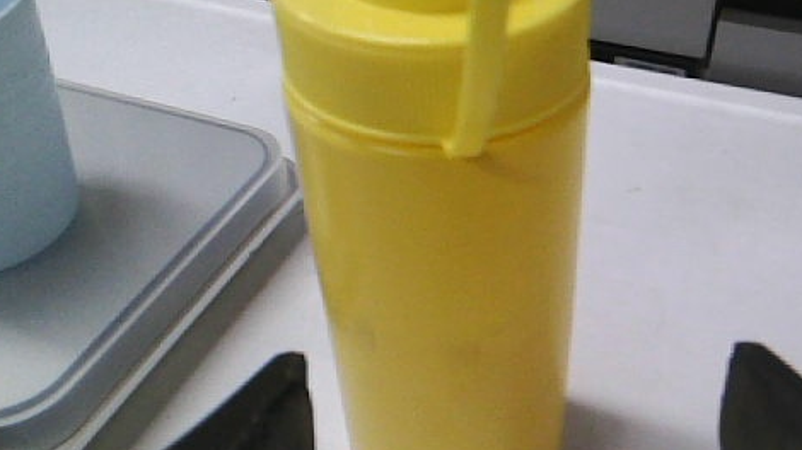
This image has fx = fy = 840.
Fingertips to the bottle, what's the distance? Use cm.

5.2 cm.

